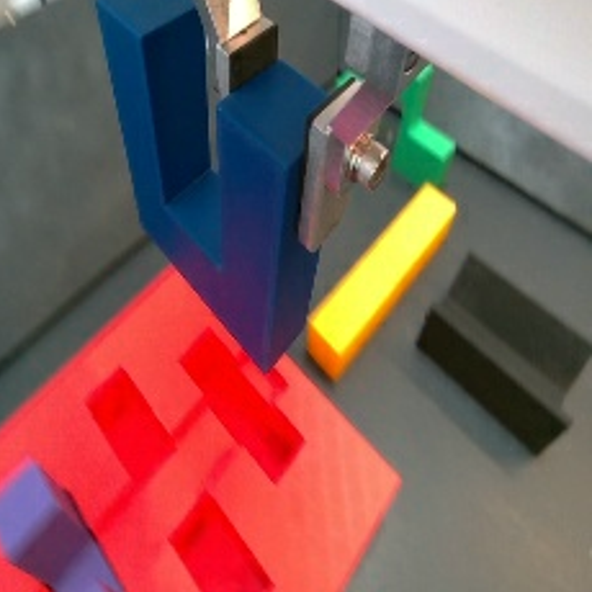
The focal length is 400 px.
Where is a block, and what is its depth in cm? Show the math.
Pixel: (361, 299)
Endpoints: (315, 358), (443, 193)
Span in the image = sqrt((443 - 315)^2 + (358 - 193)^2) = 209 px
Real span: about 20.4 cm
Depth = focal length * real span / span in the image = 400 * 20.4 / 209 = 39.0 cm
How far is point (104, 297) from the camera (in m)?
0.42
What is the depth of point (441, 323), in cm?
35.4
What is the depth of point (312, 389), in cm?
31.3
